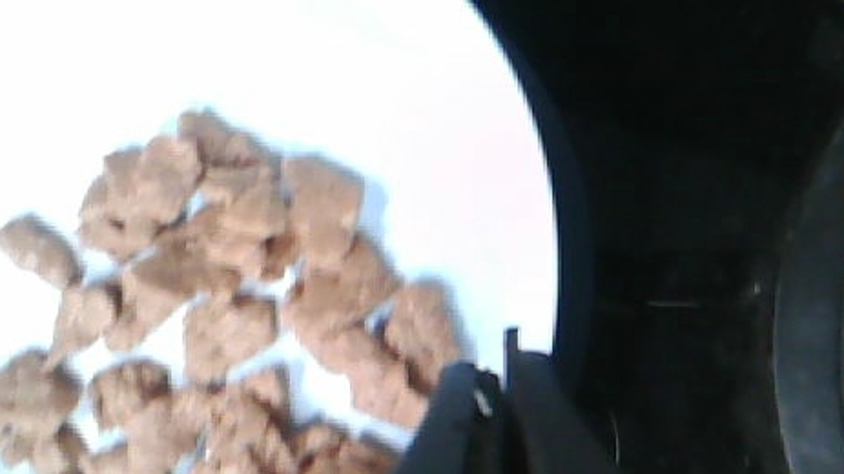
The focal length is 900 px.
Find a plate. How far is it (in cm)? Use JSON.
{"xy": [270, 20], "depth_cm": 21.5}
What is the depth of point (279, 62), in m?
0.215
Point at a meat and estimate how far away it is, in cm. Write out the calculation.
Pixel: (197, 314)
Endpoints: (231, 296), (231, 369)
Size in pixels = 369 - 296 = 73 px
Actual size ≈ 1.6 cm
Depth = focal length * actual size / size in pixels = 900 * 1.6 / 73 = 19.7 cm
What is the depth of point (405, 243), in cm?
20.1
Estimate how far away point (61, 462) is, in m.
0.212
